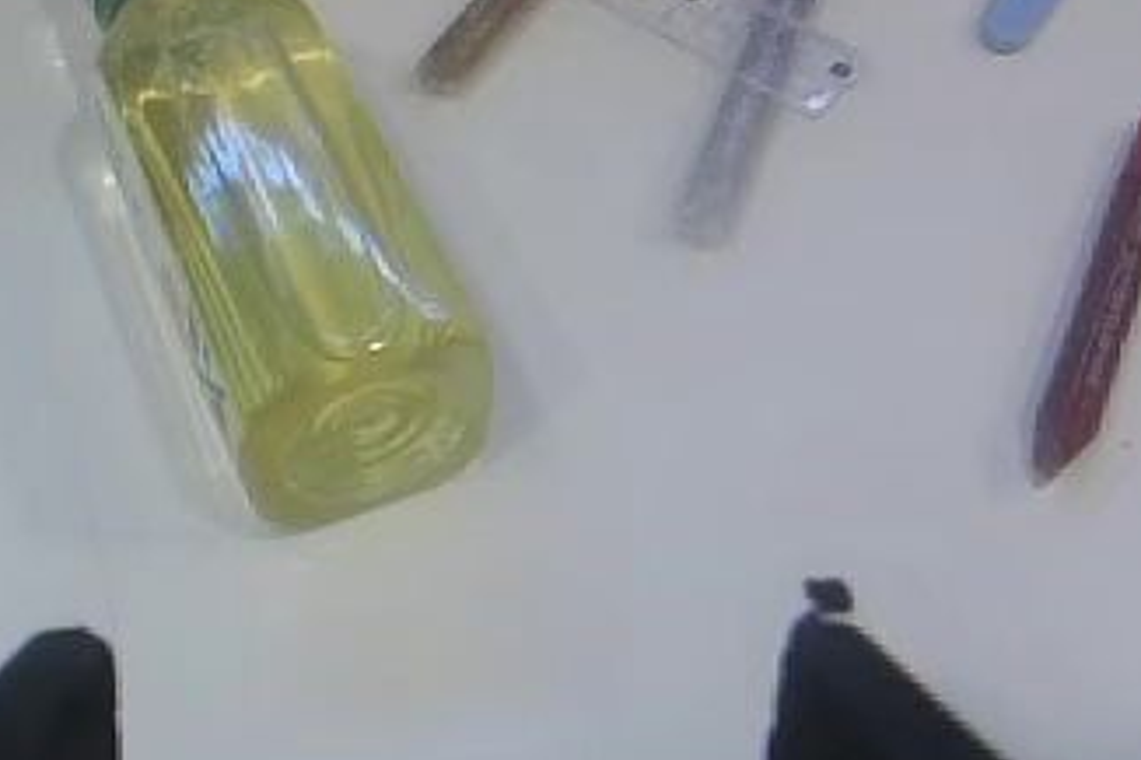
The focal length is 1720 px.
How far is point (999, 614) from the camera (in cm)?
38.7
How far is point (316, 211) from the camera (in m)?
0.389
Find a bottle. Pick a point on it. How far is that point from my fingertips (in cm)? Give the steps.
Where the fingertips would meet: at (445, 743), depth: about 12.0 cm
Bottle: at (334, 337), depth: about 36.9 cm
Ahead = object depth - fingertip depth = 36.9 - 12.0 = 24.9 cm
Right of the fingertips: about -1.9 cm
Down from the fingertips: about -2.1 cm
Straight-line distance = sqrt(ahead^2 + right^2 + down^2) = sqrt(24.9^2 + (-1.9)^2 + (-2.1)^2) = 25.1 cm
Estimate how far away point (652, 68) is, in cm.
49.7
